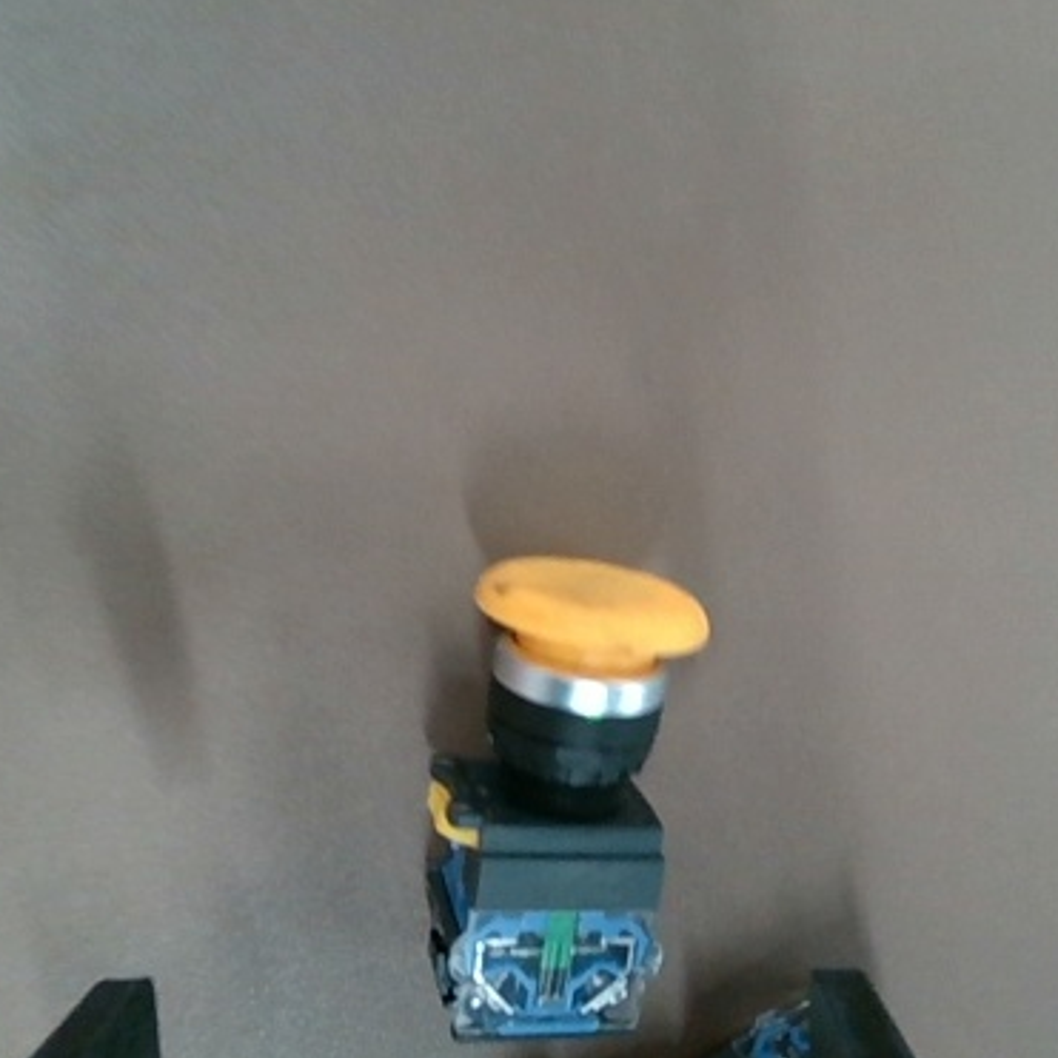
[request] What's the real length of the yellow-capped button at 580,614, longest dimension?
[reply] 1.4 inches
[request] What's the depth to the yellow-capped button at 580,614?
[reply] 6.8 inches
